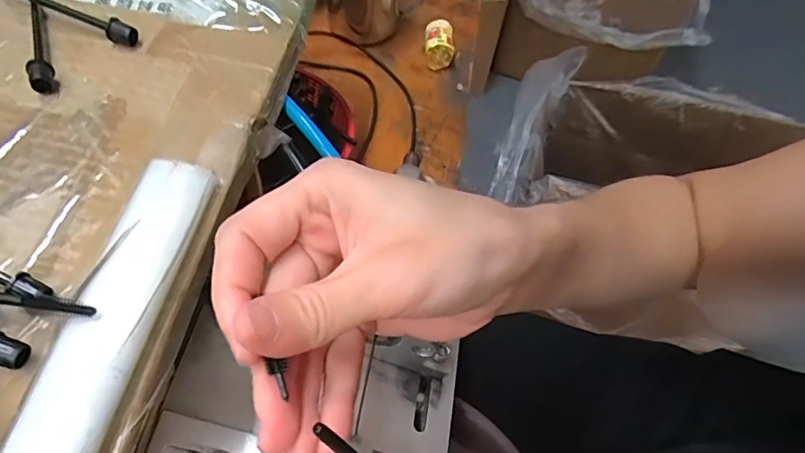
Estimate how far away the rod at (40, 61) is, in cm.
24.4
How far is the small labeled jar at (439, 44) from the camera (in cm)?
47.2
